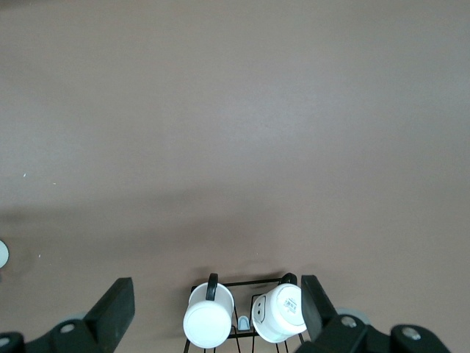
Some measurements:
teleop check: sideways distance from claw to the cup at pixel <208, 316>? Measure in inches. About 1.6 inches to the left, I think.
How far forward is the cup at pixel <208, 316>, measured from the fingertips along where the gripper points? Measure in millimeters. Still 338 millimeters.
